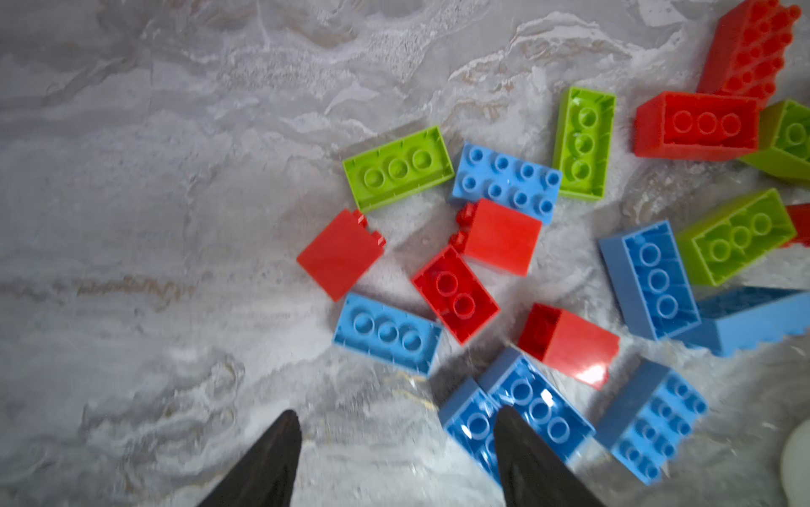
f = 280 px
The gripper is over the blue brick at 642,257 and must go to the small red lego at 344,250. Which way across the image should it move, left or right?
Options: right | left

left

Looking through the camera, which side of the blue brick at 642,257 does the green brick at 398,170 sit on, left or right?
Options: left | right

left

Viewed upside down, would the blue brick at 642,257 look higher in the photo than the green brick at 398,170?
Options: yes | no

yes

